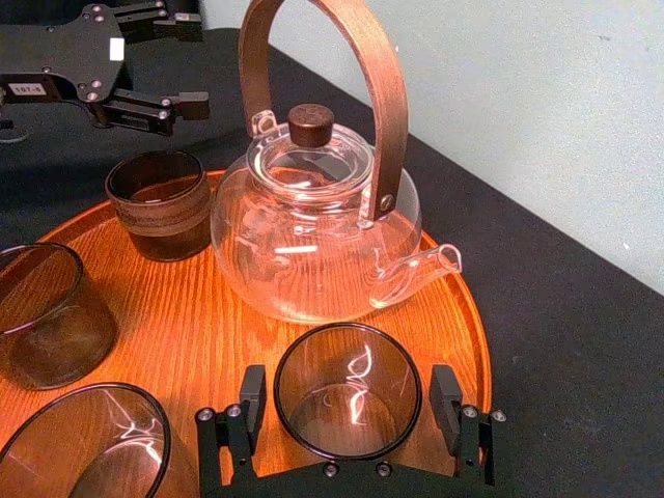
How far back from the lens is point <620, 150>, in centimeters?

approx. 29.2 cm

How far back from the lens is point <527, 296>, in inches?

approx. 11.8 in

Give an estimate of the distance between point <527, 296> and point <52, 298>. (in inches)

approx. 13.1 in

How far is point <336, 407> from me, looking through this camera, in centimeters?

approx. 23.1 cm

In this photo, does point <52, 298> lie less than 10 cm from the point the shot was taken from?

no

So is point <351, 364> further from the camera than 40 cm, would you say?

no

